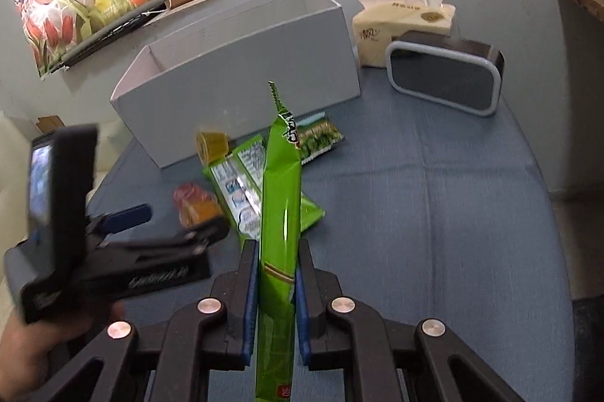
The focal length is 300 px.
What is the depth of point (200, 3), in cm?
55.1
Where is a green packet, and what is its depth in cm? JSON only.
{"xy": [279, 244], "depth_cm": 10.2}
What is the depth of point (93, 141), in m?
0.144
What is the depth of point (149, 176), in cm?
38.0
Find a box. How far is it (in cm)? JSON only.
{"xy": [204, 76], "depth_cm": 30.5}
